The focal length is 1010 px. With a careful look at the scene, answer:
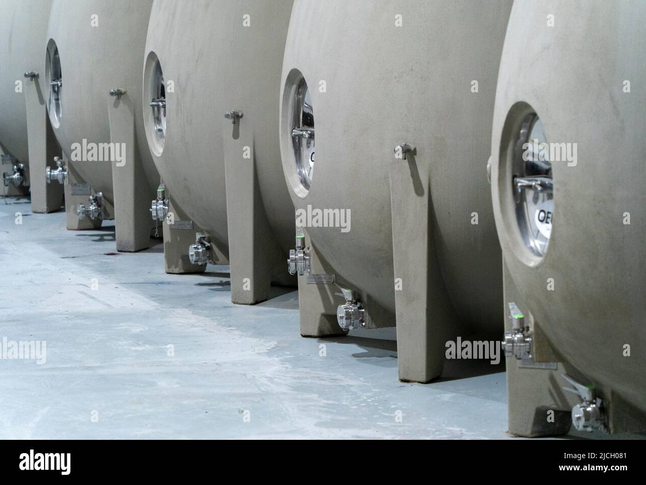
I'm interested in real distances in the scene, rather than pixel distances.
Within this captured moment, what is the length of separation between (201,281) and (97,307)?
945 mm

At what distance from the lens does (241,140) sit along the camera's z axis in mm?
5524

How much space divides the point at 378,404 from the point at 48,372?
148 centimetres

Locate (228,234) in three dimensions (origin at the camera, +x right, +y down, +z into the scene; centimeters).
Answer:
(-53, -4, 573)

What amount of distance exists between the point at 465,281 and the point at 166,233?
3143mm

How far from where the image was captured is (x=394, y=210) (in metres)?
3.87

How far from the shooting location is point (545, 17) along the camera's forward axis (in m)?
2.81

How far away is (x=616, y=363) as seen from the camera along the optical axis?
8.99 feet

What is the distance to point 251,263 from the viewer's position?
5672mm

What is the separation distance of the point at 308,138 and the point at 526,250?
68.8 inches

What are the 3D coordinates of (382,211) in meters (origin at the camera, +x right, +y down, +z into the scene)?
(0.24, -0.12, 4.01)

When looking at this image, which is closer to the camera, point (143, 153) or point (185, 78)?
point (185, 78)

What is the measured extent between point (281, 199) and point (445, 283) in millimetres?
1747

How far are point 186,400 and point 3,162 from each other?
779 cm

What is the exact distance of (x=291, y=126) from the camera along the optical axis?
15.2 feet

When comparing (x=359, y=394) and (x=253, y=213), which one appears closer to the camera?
(x=359, y=394)

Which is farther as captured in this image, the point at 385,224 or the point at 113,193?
the point at 113,193

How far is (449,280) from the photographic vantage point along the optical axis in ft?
12.9

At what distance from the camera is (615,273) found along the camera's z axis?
2596 millimetres

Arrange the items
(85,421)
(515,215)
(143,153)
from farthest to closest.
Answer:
(143,153) > (85,421) > (515,215)

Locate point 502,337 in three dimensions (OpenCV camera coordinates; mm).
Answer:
(737, 388, 4160)

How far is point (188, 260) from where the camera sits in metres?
6.65

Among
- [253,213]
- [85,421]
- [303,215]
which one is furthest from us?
[253,213]
